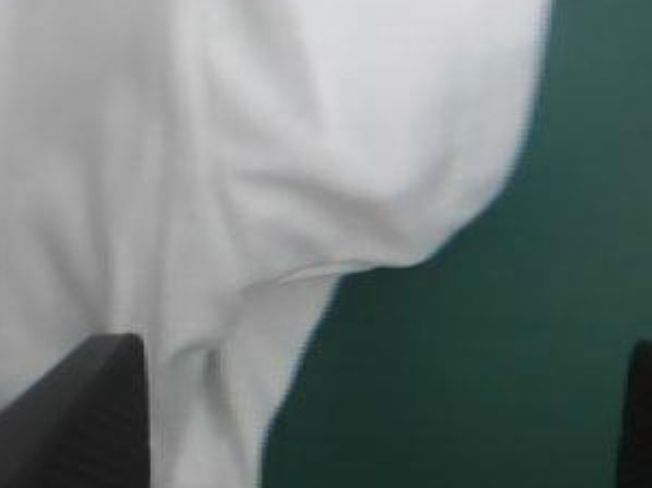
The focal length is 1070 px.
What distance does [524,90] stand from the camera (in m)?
0.22

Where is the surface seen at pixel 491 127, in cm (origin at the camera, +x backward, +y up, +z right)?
(-21.9, 2.4, 3.4)

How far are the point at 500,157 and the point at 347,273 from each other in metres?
0.04

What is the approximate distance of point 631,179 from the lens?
0.23 m

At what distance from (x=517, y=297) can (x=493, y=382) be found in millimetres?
20

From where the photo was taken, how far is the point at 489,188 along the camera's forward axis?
0.22m

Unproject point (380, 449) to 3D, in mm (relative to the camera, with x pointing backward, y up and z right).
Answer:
(-241, -45, 12)

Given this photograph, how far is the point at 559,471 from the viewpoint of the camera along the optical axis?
9.50 inches

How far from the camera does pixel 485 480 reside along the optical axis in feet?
0.79

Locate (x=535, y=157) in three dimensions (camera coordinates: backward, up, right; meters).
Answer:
(-0.226, 0.018, 0.044)

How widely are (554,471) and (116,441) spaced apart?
0.15 m

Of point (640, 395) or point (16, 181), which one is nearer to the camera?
point (640, 395)

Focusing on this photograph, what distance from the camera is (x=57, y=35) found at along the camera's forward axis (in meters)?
0.21

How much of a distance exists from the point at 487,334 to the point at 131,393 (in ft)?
0.43

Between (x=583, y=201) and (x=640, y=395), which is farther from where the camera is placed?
(x=583, y=201)

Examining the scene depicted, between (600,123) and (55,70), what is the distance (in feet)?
0.37

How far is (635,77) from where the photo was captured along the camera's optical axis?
22.2 cm

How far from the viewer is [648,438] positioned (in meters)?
0.11

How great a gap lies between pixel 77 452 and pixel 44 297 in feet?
0.44

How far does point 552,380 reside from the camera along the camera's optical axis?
0.24 m
